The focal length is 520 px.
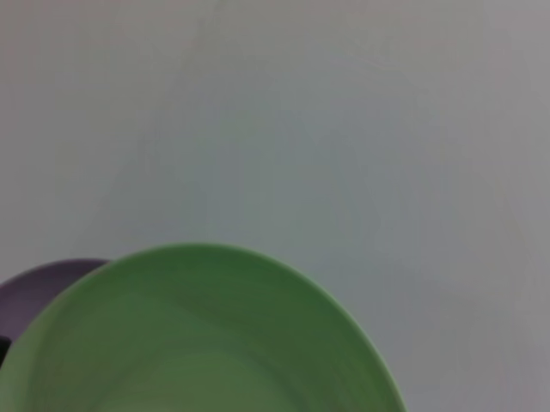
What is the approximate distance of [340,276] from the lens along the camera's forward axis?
560 mm

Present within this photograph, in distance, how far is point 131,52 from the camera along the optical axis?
2.100 feet

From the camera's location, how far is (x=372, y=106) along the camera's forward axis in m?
0.60

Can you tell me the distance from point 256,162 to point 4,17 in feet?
1.23

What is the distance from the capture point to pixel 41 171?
60.5cm

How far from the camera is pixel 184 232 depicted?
0.58 metres

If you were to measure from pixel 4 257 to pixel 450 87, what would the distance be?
1.760ft

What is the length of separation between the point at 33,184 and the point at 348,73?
38.7 centimetres

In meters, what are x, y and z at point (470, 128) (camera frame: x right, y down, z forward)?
(0.213, -0.089, 0.589)

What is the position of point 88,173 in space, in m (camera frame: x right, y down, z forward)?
(-0.221, -0.039, 0.603)

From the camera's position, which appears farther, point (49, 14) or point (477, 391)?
point (49, 14)

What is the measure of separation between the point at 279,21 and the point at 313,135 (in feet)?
0.51

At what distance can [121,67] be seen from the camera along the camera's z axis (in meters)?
0.64

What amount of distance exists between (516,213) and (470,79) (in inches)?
6.41

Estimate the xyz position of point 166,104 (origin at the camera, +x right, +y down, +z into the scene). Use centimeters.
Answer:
(-13.6, -12.3, 62.1)

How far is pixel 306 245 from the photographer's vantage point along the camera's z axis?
570 millimetres

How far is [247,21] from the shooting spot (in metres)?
0.64

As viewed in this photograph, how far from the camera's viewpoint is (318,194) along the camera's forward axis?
583mm

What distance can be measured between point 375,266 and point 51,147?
397 millimetres
